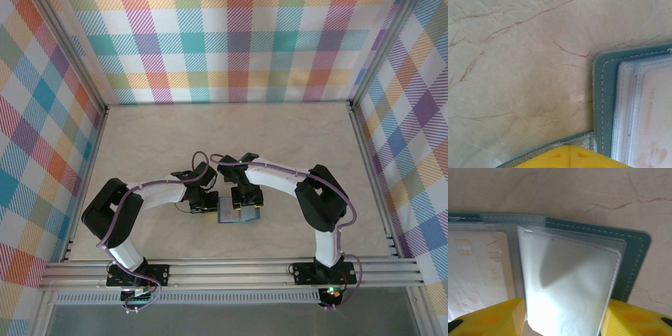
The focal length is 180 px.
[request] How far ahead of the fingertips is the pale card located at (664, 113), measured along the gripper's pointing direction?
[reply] ~1.2 centimeters
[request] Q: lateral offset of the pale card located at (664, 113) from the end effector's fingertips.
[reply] 5.0 centimeters right
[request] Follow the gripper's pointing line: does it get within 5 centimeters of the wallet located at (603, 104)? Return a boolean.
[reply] true
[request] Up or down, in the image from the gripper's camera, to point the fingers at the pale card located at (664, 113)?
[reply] up
